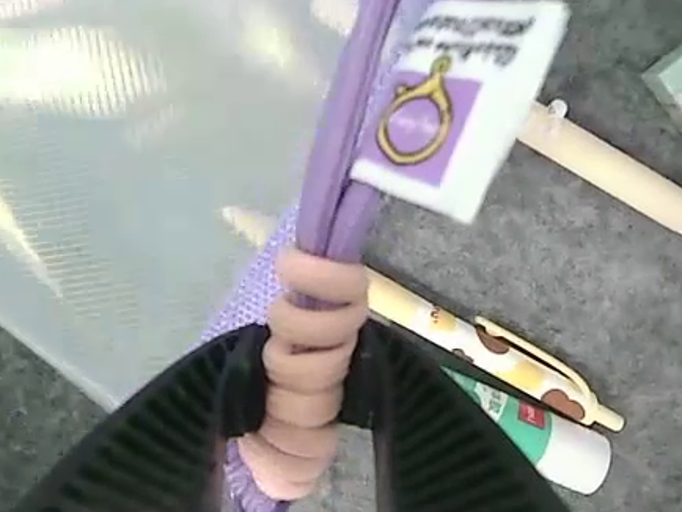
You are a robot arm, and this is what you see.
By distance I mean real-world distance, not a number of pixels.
[request] Measure point (184, 511) to point (604, 272), straight line. Tell me briefly.
[reply] approx 17.3 cm
[request] From where the camera sits, does point (231, 164) lie nearer than point (184, 511)?
[reply] no
[request] How far does point (630, 7) lie from the point of view of this shot? Answer in a sentence.
[reply] Point (630, 7) sits about 20.4 cm away.
[request] Say how far point (401, 236) is from point (231, 164). Answer in a sentence.
[reply] They're about 5.8 cm apart.
[request] Depth to point (604, 272), please. Answer in a sentence.
[reply] It's about 22.5 cm away.
